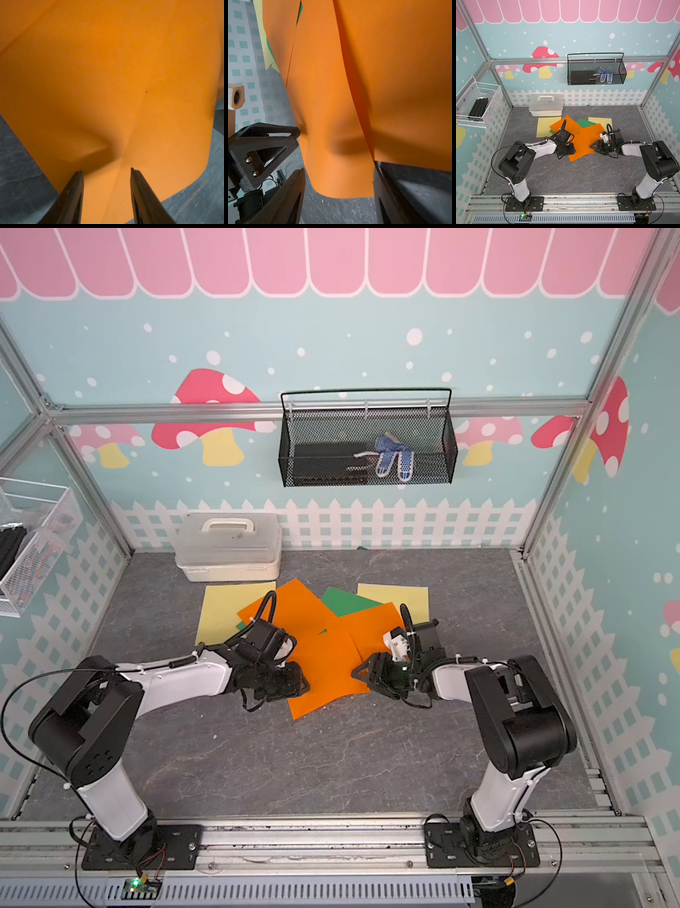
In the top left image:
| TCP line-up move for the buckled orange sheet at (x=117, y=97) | 0.4 inches to the right and 2.1 inches up. |
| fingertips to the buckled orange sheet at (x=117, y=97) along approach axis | 1.0 inches. |
